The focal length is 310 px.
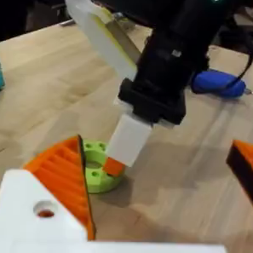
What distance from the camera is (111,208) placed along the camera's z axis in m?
0.369

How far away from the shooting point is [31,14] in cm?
231.8

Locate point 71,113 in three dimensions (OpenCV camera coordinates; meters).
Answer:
(-0.096, -0.022, 0.529)

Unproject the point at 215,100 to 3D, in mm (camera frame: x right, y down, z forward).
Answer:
(177, -51, 655)

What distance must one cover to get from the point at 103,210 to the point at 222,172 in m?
0.194

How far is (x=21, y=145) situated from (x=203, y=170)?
0.872 ft

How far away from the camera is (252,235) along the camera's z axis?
37.5cm

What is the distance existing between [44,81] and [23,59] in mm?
110

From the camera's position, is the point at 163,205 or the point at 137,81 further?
the point at 163,205

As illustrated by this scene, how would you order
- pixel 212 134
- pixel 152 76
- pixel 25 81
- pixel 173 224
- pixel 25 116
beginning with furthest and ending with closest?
1. pixel 25 81
2. pixel 212 134
3. pixel 25 116
4. pixel 173 224
5. pixel 152 76

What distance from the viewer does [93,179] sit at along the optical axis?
1.235 ft

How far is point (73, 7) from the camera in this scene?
292 mm

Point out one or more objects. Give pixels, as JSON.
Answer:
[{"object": "disc", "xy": [98, 166]}]

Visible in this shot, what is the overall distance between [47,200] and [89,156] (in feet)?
1.049

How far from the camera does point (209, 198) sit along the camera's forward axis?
1.361 ft

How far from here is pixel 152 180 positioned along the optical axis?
42.3 centimetres

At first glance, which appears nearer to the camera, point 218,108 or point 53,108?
point 53,108

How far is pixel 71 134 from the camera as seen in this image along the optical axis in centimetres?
47.7
